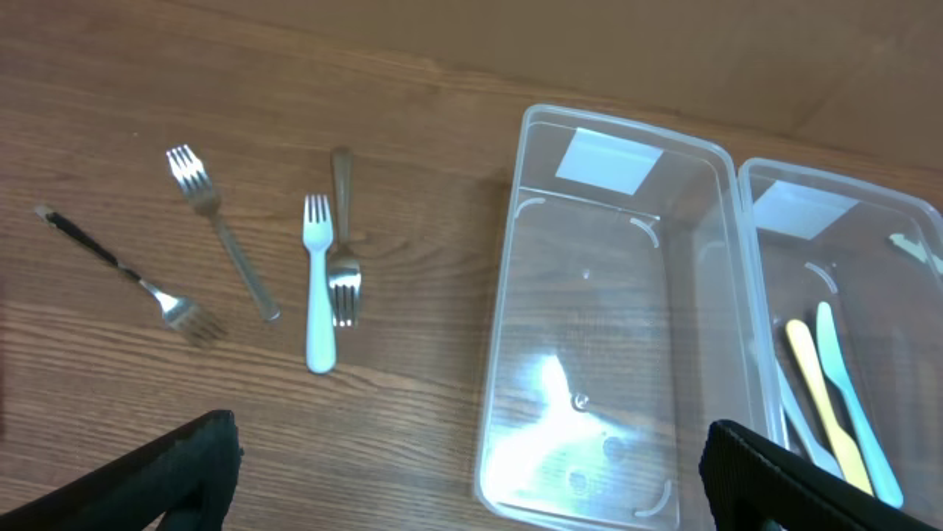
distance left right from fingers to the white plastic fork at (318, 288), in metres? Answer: 0.126 left
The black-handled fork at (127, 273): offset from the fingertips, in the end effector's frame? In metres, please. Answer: 0.275 left; 0.099 down; 0.265 forward
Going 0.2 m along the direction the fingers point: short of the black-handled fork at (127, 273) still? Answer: yes
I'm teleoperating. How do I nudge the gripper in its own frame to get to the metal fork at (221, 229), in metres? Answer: 0.217 left; 0.079 down; 0.311 forward
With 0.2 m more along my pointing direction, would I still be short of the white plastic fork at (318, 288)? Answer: yes
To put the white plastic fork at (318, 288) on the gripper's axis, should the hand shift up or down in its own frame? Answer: down
